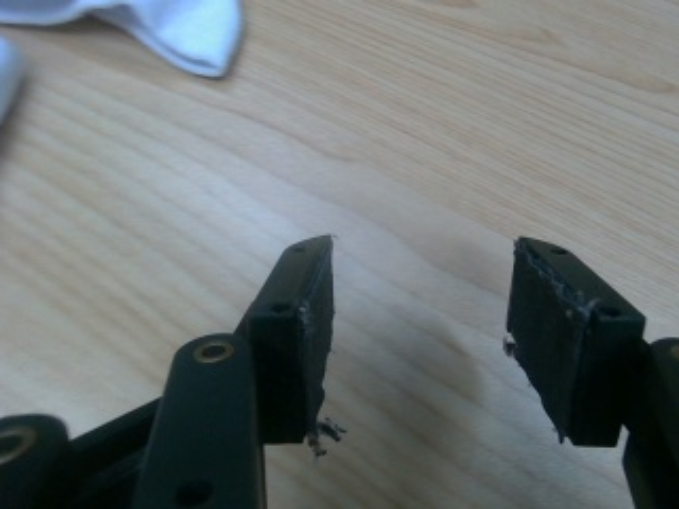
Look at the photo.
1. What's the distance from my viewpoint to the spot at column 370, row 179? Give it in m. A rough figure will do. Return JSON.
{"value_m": 0.14}
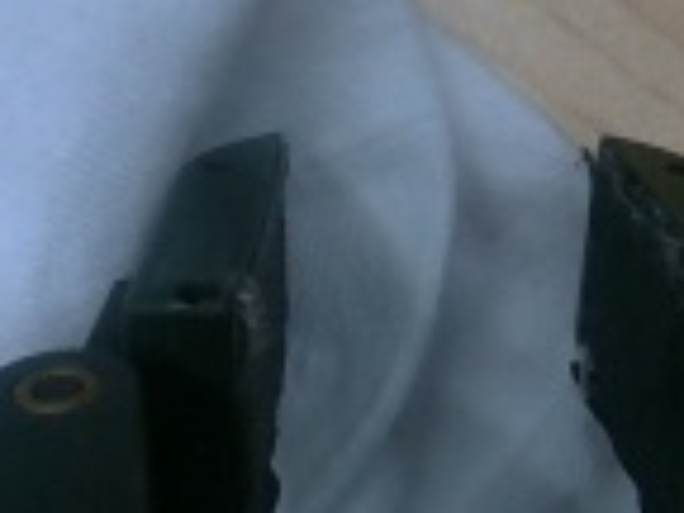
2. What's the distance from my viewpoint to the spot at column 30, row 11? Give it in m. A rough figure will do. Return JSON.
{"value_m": 0.10}
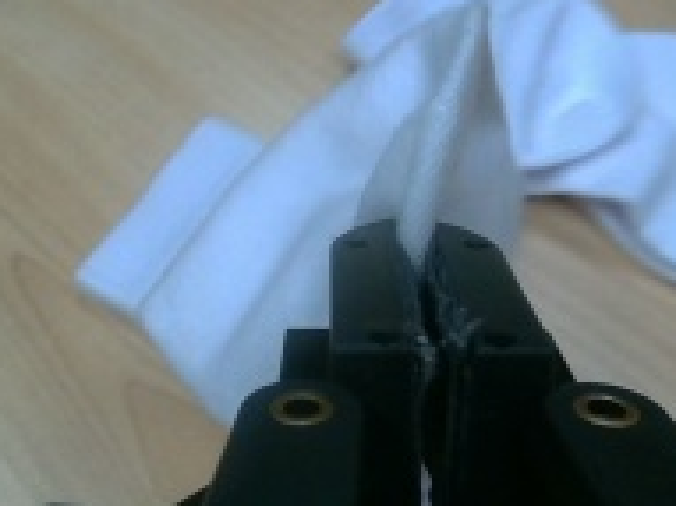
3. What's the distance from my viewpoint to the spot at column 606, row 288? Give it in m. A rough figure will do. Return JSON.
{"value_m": 0.22}
